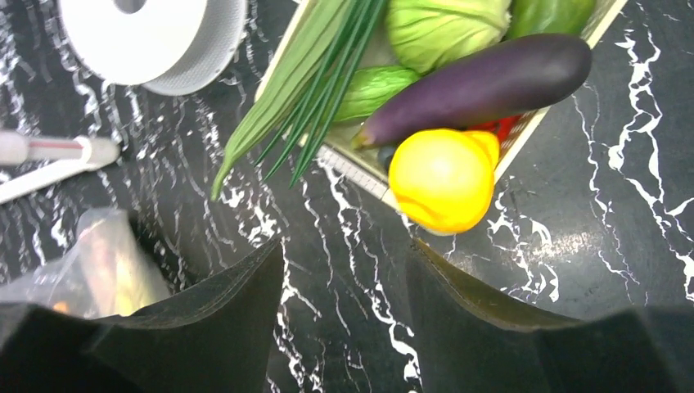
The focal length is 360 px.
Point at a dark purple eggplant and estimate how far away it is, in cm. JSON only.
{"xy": [514, 78], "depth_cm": 22.3}
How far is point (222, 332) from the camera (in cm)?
7.8
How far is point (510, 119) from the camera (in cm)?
27.5
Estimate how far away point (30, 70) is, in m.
0.511
